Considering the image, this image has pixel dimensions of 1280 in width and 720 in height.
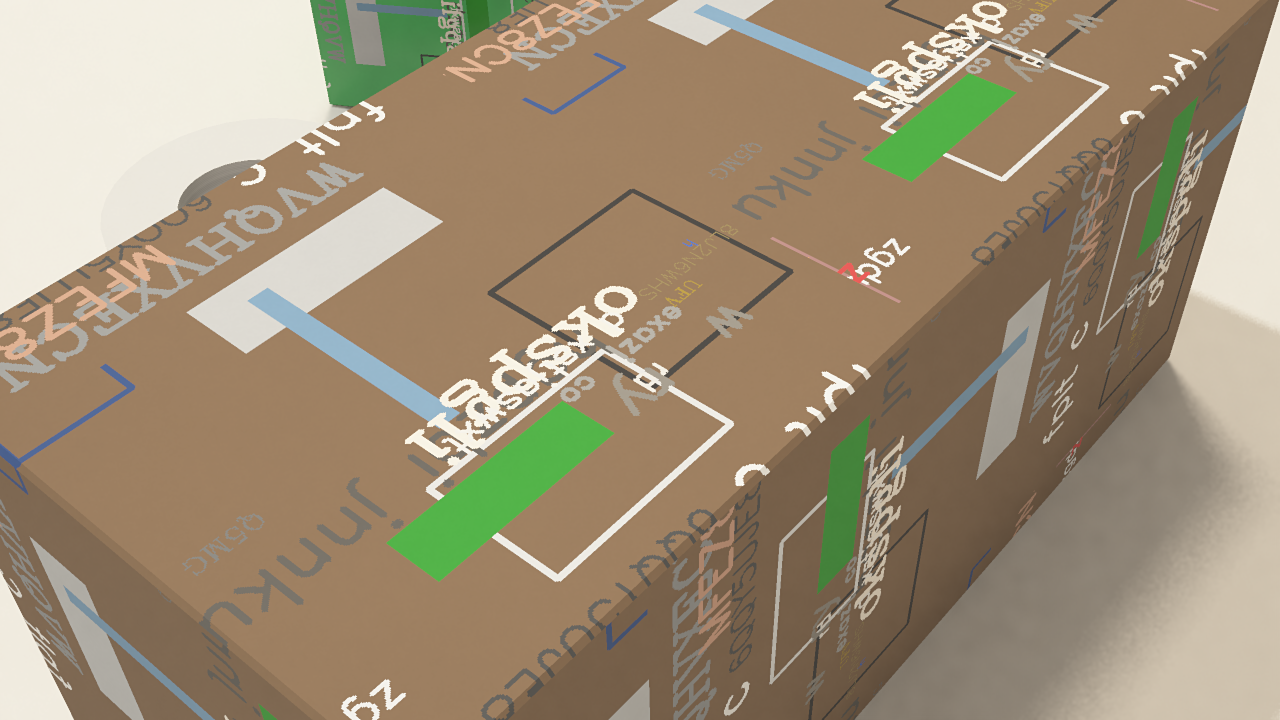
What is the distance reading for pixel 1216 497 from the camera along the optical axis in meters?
0.317

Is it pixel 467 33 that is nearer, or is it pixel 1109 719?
pixel 1109 719

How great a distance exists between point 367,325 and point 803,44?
9.9 centimetres

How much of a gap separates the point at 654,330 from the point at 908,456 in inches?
1.93

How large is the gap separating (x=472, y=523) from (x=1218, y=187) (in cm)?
19.4

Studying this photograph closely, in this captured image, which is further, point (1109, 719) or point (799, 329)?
point (1109, 719)

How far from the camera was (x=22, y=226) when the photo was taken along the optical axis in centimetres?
39.1

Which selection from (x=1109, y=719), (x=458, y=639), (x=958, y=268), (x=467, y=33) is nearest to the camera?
(x=458, y=639)

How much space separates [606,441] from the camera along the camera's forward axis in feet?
0.653

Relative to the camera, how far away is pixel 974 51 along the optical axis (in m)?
0.265

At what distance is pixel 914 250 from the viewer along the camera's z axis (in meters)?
0.226

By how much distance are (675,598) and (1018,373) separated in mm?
97

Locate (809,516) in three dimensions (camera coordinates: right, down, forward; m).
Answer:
(0.024, 0.022, 0.214)

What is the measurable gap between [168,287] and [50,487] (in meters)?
0.040

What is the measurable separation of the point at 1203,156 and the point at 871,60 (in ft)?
0.245

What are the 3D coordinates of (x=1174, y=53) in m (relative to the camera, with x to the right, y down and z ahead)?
(0.093, -0.053, 0.264)

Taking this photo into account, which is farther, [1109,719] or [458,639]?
[1109,719]

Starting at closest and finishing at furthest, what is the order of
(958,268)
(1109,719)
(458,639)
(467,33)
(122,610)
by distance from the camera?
(458,639) < (122,610) < (958,268) < (1109,719) < (467,33)

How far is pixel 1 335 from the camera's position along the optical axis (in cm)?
21.6

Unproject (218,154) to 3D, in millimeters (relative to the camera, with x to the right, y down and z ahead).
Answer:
(-106, -52, 380)

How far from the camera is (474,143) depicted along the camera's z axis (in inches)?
9.77

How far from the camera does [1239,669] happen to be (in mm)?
286

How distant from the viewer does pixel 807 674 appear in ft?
0.806
